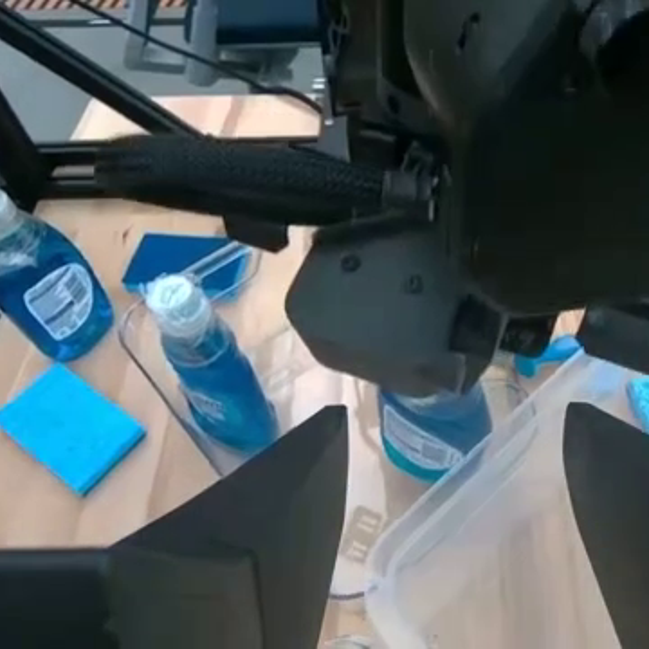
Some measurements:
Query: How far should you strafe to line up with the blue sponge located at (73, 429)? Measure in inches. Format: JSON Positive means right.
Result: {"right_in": -10.5}
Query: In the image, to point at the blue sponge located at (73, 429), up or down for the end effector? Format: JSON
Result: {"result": "down"}
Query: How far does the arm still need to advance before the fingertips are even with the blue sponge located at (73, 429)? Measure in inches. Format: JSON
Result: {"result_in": 11.6}
